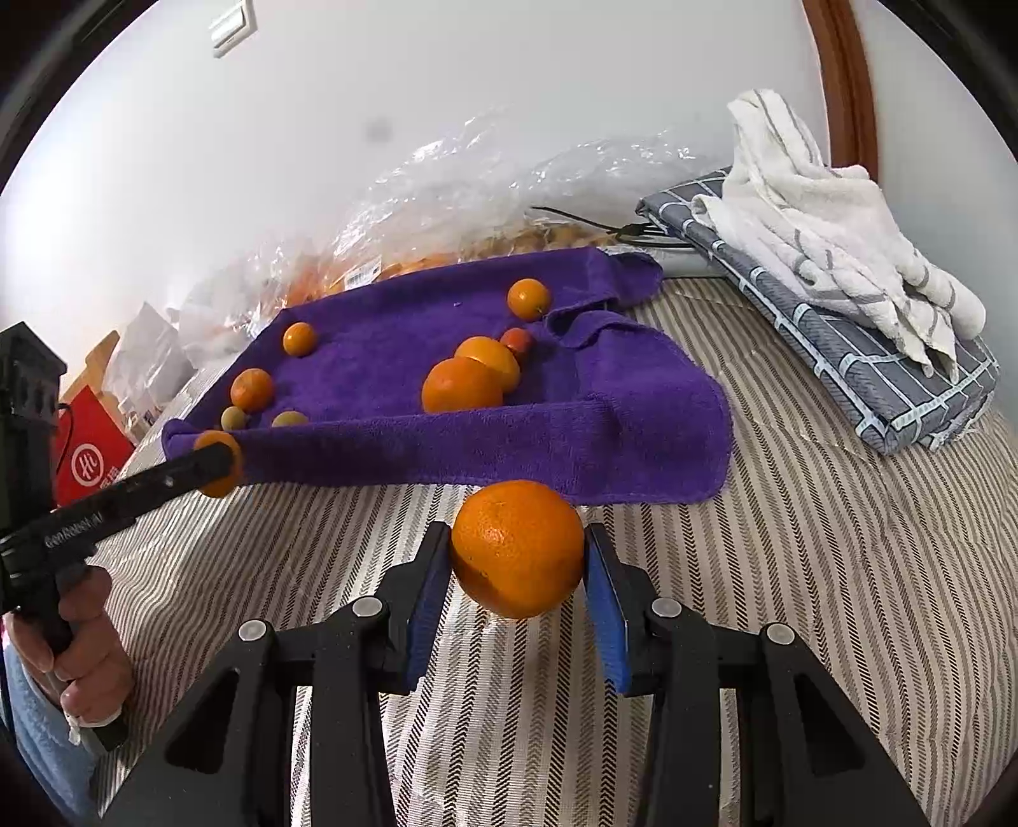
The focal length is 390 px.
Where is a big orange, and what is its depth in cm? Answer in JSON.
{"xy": [517, 538], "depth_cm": 9.9}
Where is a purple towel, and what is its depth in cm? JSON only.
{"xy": [609, 415], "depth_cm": 14.7}
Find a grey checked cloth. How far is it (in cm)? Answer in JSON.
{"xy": [843, 351], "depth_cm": 15.1}
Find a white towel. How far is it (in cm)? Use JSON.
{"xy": [818, 225], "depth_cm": 16.5}
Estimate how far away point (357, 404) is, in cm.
24.7
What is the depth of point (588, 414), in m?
0.15
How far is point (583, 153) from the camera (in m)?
0.28
